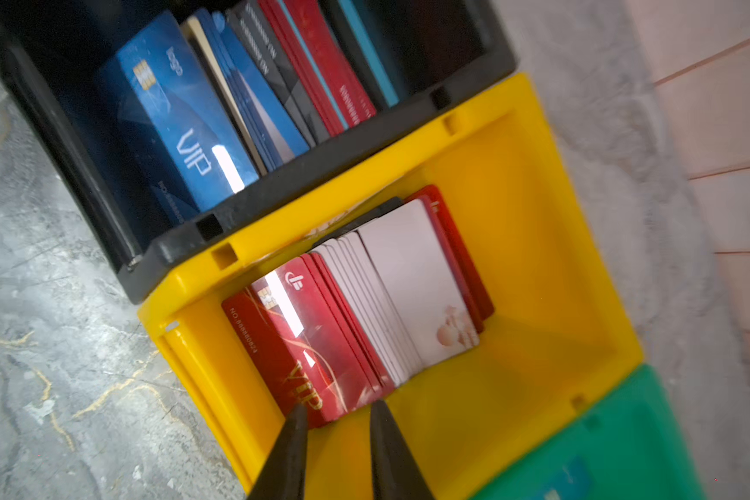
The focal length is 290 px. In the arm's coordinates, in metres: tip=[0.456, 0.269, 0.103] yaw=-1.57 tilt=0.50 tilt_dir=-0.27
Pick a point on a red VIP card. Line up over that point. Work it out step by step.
Red VIP card: at (301, 358)
Spot straight below the gripper: (316, 353)
Error right in the picture ≈ -0.008 m
Error up in the picture ≈ -0.003 m
Picture right, in the arm's axes = (cos(yaw), sin(yaw)) = (cos(-1.57), sin(-1.57)) = (0.001, -1.000)
Picture up, in the arm's axes = (-sin(yaw), cos(yaw)) = (1.000, 0.001)
Move = error right × picture right + error up × picture up = -0.008 × (0.001, -1.000) + (-0.003) × (1.000, 0.001) = (-0.003, 0.008) m
New position = tip + move = (0.456, 0.269) + (-0.003, 0.008) = (0.453, 0.277) m
Distance to move = √((-0.003)² + 0.008²) = 0.009 m
Lined up before moving (within 0.02 m)? 0.009 < 0.02, so yes
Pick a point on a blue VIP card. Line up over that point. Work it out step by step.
Blue VIP card: at (192, 134)
Spot straight below the gripper: (316, 353)
Error right in the picture ≈ -0.062 m
Error up in the picture ≈ 0.108 m
Picture right, in the arm's axes = (cos(yaw), sin(yaw)) = (cos(-1.57), sin(-1.57)) = (0.001, -1.000)
Picture up, in the arm's axes = (-sin(yaw), cos(yaw)) = (1.000, 0.001)
Move = error right × picture right + error up × picture up = -0.062 × (0.001, -1.000) + 0.108 × (1.000, 0.001) = (0.108, 0.062) m
New position = tip + move = (0.456, 0.269) + (0.108, 0.062) = (0.564, 0.331) m
Distance to move = √(0.108² + 0.062²) = 0.125 m
Lined up before moving (within 0.02 m)? 0.125 ≥ 0.02, so no
